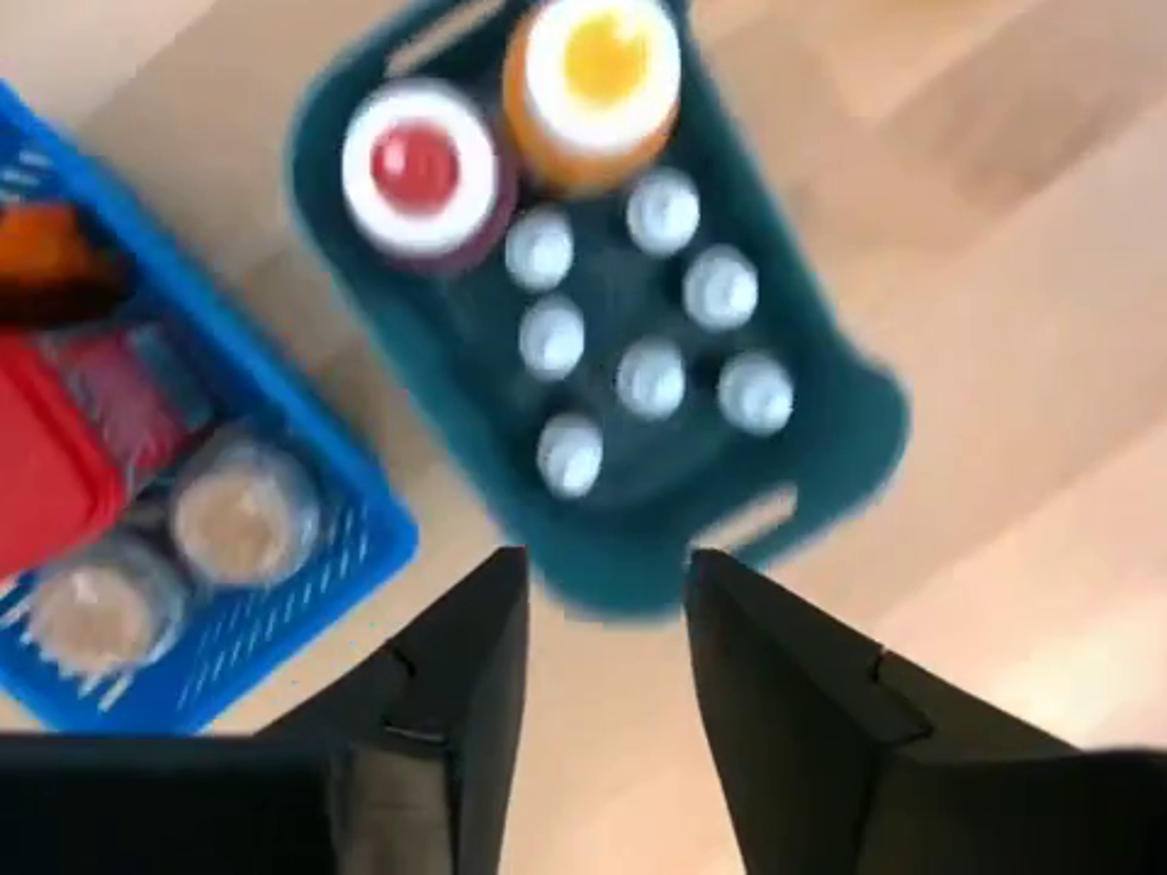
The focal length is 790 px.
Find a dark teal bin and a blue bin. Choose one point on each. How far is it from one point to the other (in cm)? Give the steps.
Dark teal bin: pixel (815, 475), depth ≈ 21.0 cm
Blue bin: pixel (307, 596), depth ≈ 20.6 cm
Gap in the image plane ≈ 13.8 cm
Depth gap = 21.0 − 20.6 = 0.4 cm
Straight-line distance = √(gap in the image plane² + depth gap²) = √(13.8² + 0.4²) = 13.8 cm
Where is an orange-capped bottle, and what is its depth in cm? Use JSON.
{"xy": [594, 59], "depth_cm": 13.0}
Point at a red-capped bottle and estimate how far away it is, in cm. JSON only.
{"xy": [416, 166], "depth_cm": 13.4}
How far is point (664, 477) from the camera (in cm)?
23.5
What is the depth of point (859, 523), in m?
0.266
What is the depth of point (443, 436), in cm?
18.8
